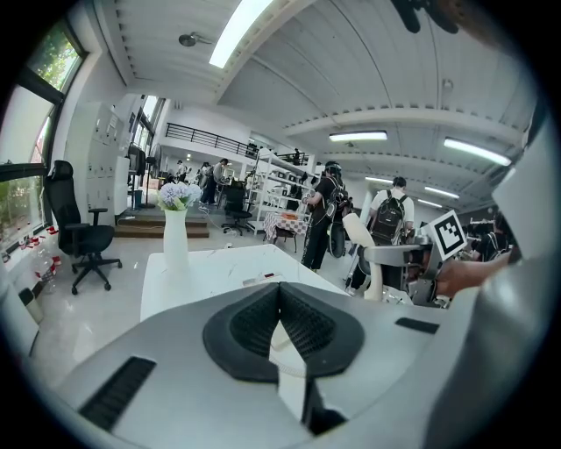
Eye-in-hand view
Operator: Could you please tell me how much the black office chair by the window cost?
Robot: Sorry, the photo can't show its price.
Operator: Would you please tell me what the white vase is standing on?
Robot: The white vase is standing on a white table.
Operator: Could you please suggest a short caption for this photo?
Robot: Fisheye view of a busy indoor workspace
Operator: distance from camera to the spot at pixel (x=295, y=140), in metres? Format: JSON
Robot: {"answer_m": 3.66}
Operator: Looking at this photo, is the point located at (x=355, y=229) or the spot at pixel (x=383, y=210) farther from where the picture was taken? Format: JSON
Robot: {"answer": "spot at pixel (x=383, y=210)"}
